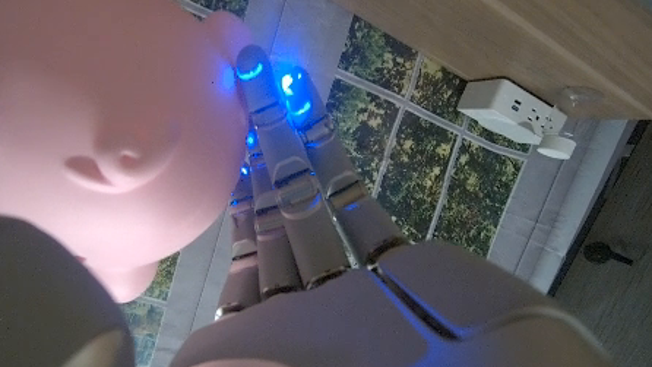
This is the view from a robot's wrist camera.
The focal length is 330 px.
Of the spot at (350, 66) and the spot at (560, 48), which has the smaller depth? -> The spot at (560, 48)
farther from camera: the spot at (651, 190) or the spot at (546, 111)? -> The spot at (651, 190)
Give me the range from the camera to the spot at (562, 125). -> 23 inches
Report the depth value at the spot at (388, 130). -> 22 inches
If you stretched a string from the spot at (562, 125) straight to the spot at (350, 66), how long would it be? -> 13 inches
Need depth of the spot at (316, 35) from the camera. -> 19 inches
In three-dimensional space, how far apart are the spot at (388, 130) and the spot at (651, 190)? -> 52 inches
